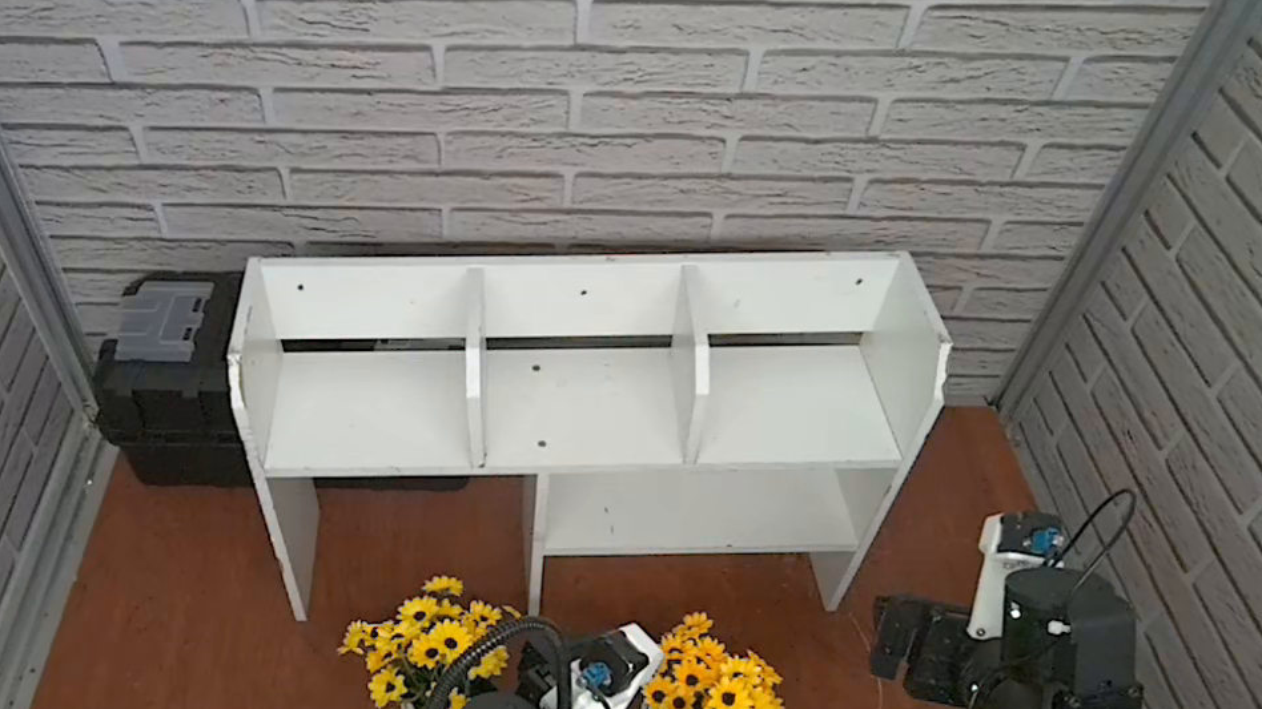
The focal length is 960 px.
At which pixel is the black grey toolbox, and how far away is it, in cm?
(163, 386), 102.6 cm
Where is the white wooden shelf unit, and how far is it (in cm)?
(656, 399), 89.4 cm
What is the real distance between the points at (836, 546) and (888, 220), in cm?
39.3
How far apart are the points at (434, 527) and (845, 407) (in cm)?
46.7
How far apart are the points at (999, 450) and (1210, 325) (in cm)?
31.3
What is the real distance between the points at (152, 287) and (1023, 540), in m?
0.916
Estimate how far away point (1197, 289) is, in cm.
94.0
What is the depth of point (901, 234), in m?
1.092
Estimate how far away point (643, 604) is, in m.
1.037
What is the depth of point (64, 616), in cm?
103.3
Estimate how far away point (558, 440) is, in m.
0.854
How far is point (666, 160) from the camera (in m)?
1.031
